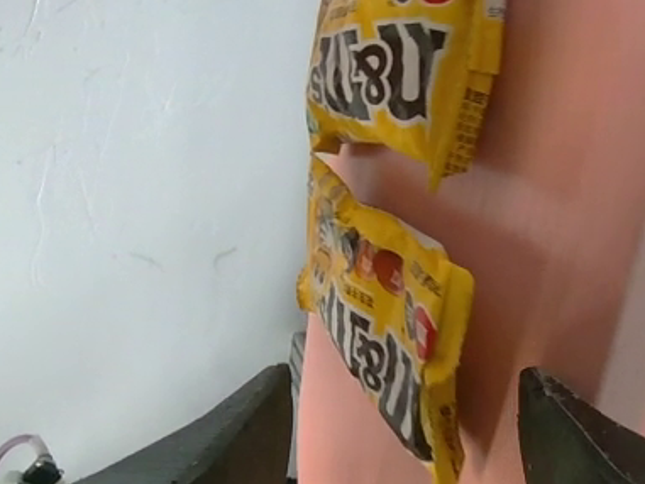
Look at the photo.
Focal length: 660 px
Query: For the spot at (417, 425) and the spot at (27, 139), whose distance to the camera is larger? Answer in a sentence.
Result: The spot at (27, 139) is deeper.
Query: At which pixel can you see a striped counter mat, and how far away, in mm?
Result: I can't answer that: there isn't a striped counter mat in the photo.
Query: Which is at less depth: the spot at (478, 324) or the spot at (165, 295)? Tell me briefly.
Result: The spot at (478, 324), by the look of it.
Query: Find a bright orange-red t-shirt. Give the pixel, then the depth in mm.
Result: I'd need a view that shows the bright orange-red t-shirt, and this one doesn't.
